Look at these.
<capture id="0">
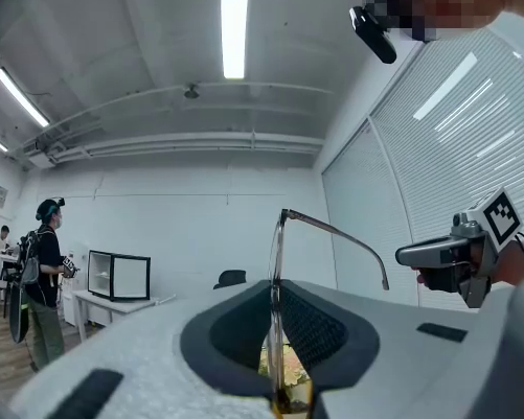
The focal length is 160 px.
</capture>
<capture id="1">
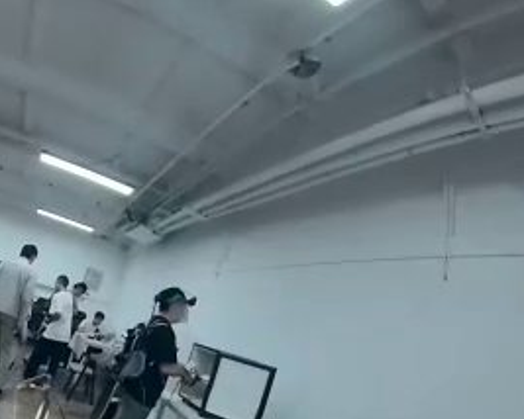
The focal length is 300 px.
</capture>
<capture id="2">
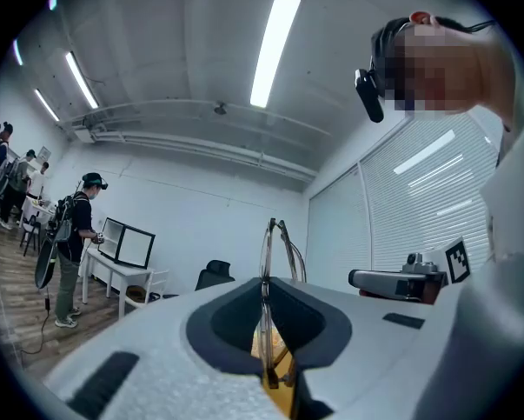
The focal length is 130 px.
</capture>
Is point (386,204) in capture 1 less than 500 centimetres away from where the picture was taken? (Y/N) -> Y
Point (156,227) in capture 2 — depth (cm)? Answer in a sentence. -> I'd estimate 183 centimetres.
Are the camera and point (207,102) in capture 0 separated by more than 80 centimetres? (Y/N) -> Y
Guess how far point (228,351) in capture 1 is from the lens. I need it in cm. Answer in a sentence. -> The camera is 283 centimetres from point (228,351) in capture 1.
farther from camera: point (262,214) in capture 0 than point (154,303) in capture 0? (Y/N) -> Y
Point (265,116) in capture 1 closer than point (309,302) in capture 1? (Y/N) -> N
